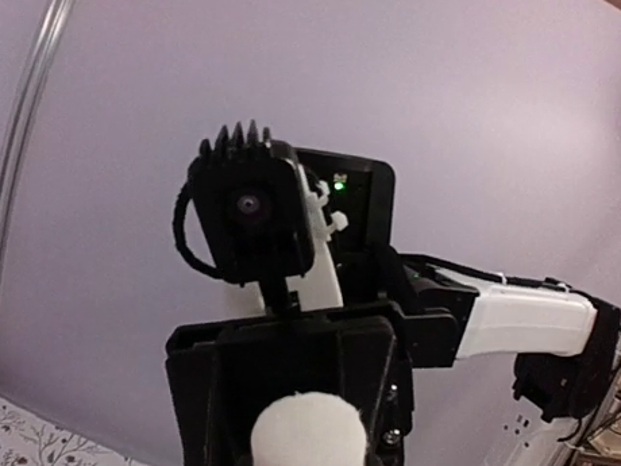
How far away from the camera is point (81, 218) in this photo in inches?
24.64

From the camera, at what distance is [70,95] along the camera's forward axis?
607 mm

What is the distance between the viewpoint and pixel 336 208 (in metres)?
0.24

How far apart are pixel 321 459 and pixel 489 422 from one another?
2.441 ft

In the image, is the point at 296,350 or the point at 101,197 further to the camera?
the point at 101,197

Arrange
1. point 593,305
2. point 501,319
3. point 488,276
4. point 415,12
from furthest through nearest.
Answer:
point 415,12 > point 593,305 > point 488,276 > point 501,319

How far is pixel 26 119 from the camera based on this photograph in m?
0.60

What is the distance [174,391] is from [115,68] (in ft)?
1.93

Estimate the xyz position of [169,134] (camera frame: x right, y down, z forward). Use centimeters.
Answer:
(-19.7, -13.8, 61.4)

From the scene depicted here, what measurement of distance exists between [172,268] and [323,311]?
0.49m

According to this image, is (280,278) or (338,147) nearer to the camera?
(280,278)

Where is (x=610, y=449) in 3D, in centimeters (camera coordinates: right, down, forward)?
(88.3, 62.8, 105.0)

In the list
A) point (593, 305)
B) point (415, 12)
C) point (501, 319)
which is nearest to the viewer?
point (501, 319)

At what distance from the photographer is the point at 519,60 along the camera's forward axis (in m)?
0.60

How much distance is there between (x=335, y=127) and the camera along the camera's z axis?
0.61 meters

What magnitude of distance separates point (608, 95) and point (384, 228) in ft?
1.94

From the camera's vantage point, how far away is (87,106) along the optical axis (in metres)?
0.61

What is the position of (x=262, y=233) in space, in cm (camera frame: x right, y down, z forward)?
(-1.6, 0.0, 15.2)

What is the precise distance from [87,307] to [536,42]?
0.79 m

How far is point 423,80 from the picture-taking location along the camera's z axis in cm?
60.8

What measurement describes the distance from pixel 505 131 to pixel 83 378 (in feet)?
2.46

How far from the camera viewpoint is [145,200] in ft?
2.05

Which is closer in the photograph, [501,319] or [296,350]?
[296,350]
